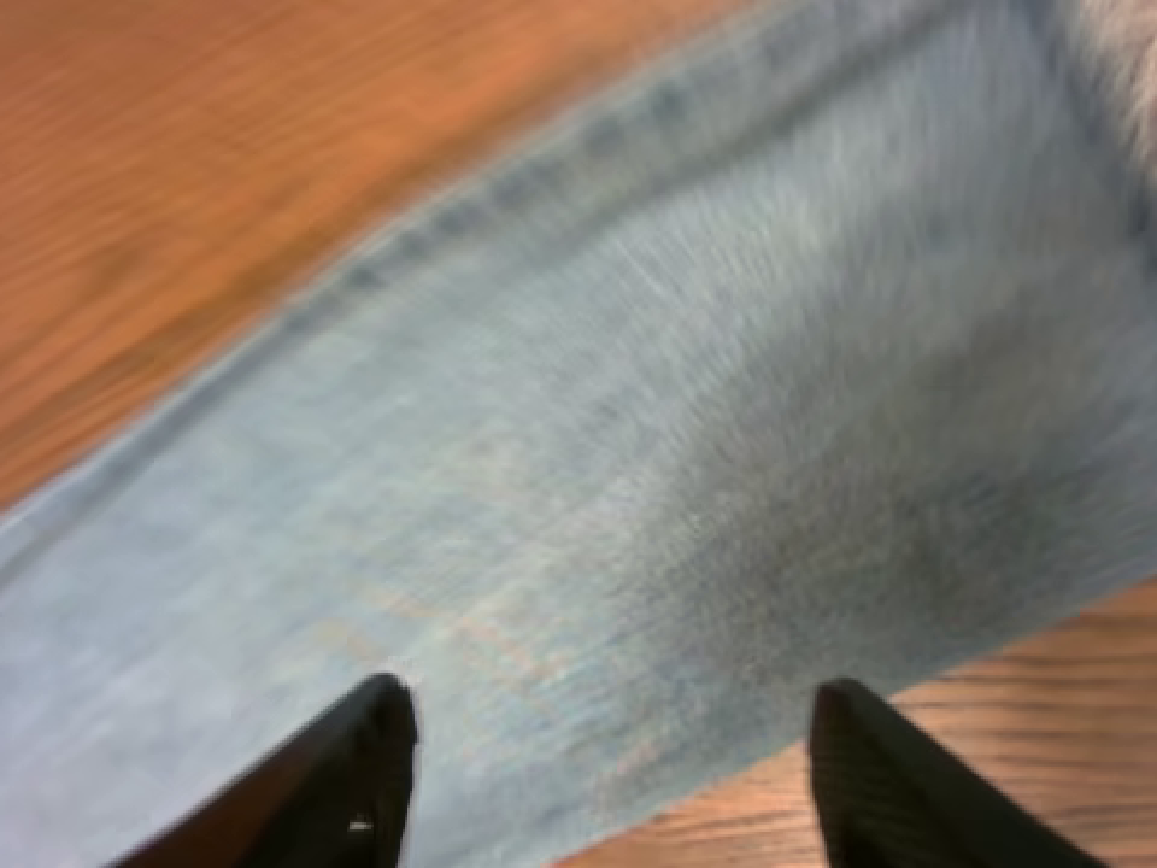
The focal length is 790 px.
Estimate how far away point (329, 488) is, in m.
0.226
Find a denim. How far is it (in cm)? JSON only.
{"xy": [765, 399], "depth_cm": 17.7}
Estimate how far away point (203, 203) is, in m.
0.219
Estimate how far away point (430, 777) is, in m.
0.237
